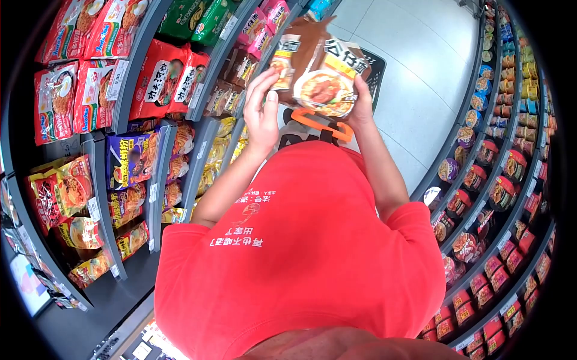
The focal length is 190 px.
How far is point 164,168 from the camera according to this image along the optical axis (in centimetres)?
62.7

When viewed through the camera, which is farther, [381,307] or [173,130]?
[173,130]

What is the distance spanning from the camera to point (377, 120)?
3.905 ft

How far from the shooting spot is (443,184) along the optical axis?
0.957 m

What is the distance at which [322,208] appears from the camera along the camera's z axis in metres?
0.271

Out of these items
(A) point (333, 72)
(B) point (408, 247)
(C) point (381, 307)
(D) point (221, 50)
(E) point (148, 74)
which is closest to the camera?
(C) point (381, 307)

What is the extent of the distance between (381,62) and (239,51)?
715 mm

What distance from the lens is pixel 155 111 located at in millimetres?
471

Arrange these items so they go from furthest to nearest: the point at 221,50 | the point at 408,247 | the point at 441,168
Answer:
the point at 441,168
the point at 221,50
the point at 408,247

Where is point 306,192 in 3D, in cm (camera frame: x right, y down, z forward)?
(4.7, 2.4, 31.1)

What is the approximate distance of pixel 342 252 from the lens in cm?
19.4

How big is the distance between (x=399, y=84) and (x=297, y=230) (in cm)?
146.1

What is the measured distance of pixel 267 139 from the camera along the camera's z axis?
320 mm

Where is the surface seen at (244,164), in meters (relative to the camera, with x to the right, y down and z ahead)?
(-0.067, -0.028, 0.363)

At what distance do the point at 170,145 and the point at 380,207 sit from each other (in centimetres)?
70.3

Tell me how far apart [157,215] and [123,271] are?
374mm

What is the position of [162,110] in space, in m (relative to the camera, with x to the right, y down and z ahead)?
(-0.385, -0.226, 0.497)

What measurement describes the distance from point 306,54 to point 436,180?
142.2 cm

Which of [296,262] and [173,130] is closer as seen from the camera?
[296,262]

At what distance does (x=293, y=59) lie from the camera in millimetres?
264

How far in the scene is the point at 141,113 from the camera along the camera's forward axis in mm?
425

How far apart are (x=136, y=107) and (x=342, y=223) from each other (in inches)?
23.47

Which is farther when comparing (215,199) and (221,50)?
(221,50)
